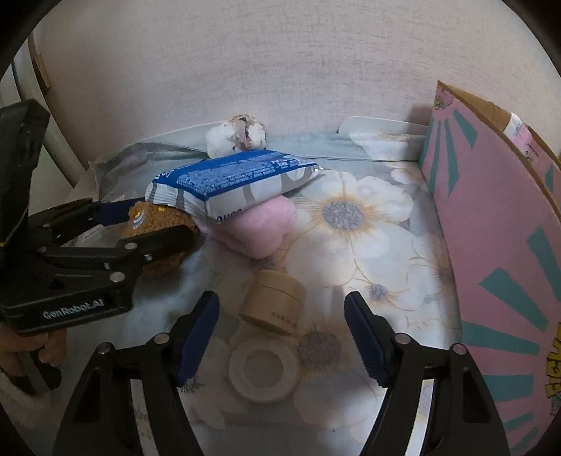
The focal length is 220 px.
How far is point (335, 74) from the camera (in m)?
0.151
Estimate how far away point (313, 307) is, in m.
0.123
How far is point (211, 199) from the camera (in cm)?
9.4
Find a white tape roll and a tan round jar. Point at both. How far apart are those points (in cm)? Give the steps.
White tape roll: at (263, 368), depth ≈ 10.5 cm
Tan round jar: at (274, 302), depth ≈ 10.1 cm
Offset across the image ≈ 4.3 cm
Depth offset = 10.5 − 10.1 = 0.4 cm
Distance = √(offset across the image² + depth offset²) = √(4.3² + 0.4²) = 4.3 cm
